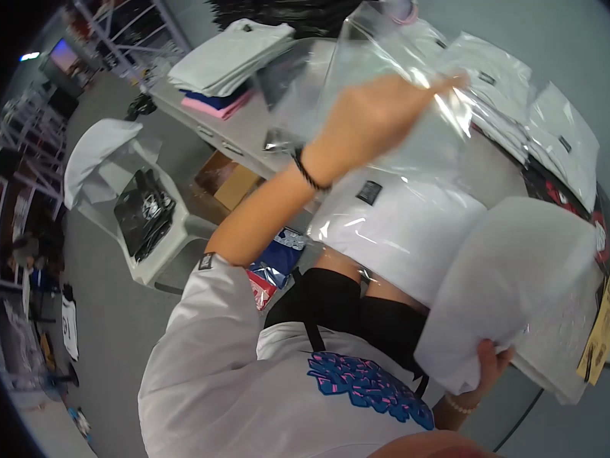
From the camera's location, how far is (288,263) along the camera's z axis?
101.9 centimetres

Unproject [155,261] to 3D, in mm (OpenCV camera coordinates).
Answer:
(-541, 107, 708)

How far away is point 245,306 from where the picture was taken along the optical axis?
0.888 feet

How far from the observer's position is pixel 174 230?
2.367 ft

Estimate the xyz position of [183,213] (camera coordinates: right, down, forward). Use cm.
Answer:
(-42.6, -5.8, 73.7)

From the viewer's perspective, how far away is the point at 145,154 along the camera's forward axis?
2.462 feet

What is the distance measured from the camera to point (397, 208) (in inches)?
13.92

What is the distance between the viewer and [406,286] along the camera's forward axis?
0.344m

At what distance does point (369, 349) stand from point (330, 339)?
0.271 feet

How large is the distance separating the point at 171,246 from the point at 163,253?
4.1 centimetres

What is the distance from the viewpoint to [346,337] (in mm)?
430

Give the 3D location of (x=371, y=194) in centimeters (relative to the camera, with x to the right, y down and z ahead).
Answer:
(10.7, -5.7, 36.6)

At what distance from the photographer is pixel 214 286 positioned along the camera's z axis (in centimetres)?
23.9

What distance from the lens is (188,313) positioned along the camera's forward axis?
20.6 cm
